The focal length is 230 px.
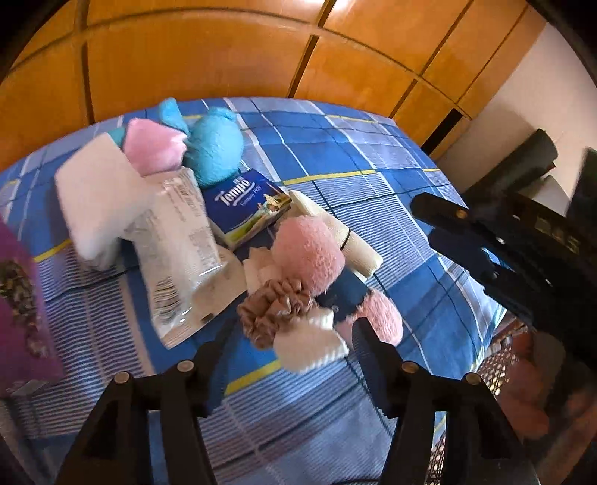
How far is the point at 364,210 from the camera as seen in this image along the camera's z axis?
26.4 cm

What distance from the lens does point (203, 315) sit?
14.1 cm

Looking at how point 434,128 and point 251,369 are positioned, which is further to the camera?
point 434,128

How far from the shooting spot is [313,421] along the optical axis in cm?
13.5

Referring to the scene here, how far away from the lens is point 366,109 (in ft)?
1.631

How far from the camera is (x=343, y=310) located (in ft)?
0.493

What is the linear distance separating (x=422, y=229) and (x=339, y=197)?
13.8cm

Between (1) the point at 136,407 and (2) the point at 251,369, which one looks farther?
(2) the point at 251,369

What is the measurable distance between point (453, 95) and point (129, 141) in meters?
0.994

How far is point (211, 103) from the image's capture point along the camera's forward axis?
0.273 meters

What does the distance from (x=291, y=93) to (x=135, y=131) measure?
35.4 cm

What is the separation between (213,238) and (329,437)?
0.168 meters

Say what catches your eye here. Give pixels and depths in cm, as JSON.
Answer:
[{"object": "plaid bedsheet", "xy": [336, 156], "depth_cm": 29.8}]

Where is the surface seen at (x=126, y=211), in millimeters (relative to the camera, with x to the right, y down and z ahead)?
(-96, -27, 100)

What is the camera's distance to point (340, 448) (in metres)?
0.129

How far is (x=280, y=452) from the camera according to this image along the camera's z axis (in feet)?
0.383

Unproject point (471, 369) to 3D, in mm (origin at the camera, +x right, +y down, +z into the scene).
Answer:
(221, 138, 202)

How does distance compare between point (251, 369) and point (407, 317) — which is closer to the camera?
point (251, 369)
